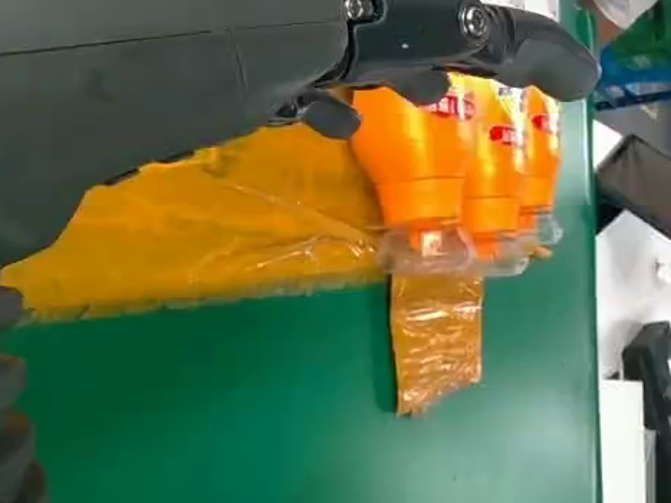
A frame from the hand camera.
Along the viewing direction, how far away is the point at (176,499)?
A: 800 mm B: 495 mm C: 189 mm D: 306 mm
D
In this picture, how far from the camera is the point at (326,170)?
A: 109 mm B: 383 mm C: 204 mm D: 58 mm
B
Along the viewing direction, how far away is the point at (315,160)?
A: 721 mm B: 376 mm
B
